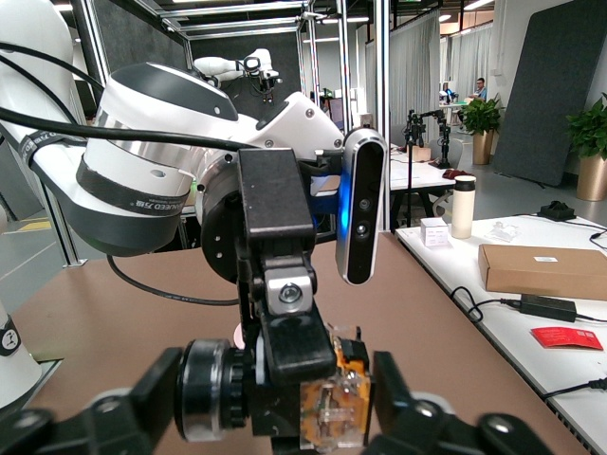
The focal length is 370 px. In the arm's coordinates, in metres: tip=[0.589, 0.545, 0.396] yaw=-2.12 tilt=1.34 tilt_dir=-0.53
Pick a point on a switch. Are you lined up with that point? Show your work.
Switch: at (336, 404)
Where the gripper would land if lowered vertically: (281, 362)
Gap right in the picture ≈ 0.023 m
Gap up in the picture ≈ -0.013 m
Picture right, in the arm's axes = (cos(yaw), sin(yaw)) = (cos(-2.12), sin(-2.12)) = (-0.522, -0.853)
Picture up, in the arm's axes = (-sin(yaw), cos(yaw)) = (0.853, -0.522)
Move = gap right × picture right + gap up × picture up = 0.023 × (-0.522, -0.853) + (-0.013) × (0.853, -0.522) = (-0.023, -0.013) m
New position = tip + move = (0.589, 0.545) + (-0.023, -0.013) = (0.566, 0.532) m
Length of the move = √((-0.023)² + (-0.013)²) = 0.026 m
Lined up (within 0.02 m)? 0.026 ≥ 0.02, so no
